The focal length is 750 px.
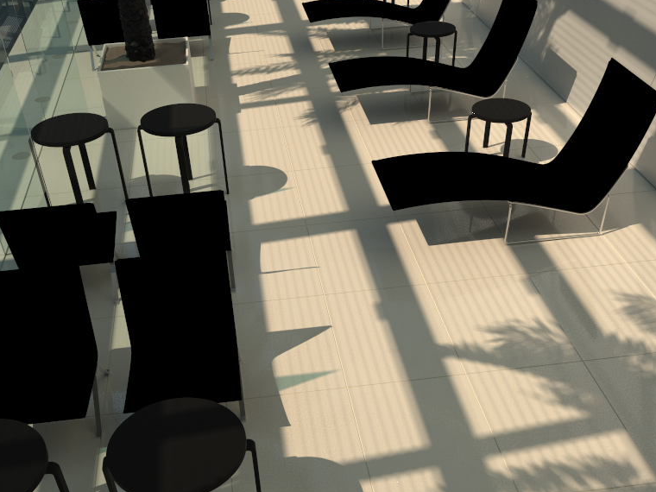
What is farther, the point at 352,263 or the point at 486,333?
the point at 352,263

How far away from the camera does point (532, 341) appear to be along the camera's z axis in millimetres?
5407

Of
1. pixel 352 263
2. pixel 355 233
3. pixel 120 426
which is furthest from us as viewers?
pixel 355 233

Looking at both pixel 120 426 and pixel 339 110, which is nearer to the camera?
pixel 120 426

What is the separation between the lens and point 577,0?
936cm

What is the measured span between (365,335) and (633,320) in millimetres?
1963

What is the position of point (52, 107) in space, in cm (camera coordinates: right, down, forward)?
(-315, -154, 899)

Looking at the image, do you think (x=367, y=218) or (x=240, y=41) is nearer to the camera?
(x=367, y=218)

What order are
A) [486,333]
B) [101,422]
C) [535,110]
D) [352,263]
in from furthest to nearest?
1. [535,110]
2. [352,263]
3. [486,333]
4. [101,422]

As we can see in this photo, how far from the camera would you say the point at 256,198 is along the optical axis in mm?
7447

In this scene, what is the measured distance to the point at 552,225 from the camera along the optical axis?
6.82m

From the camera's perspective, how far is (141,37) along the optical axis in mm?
8943

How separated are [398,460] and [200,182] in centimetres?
421

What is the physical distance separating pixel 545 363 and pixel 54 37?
638cm

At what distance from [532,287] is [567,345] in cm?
75

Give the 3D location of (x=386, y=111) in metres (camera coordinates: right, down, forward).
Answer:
(0.66, -1.49, 9.19)

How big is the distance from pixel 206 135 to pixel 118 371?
4129 mm

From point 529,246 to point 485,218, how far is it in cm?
57

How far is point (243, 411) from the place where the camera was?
4787 millimetres

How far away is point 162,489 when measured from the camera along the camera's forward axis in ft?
10.7

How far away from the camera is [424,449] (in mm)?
4500

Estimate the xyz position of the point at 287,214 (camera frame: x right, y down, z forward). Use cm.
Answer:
(-37, -28, 714)

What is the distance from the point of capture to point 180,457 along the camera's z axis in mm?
3442
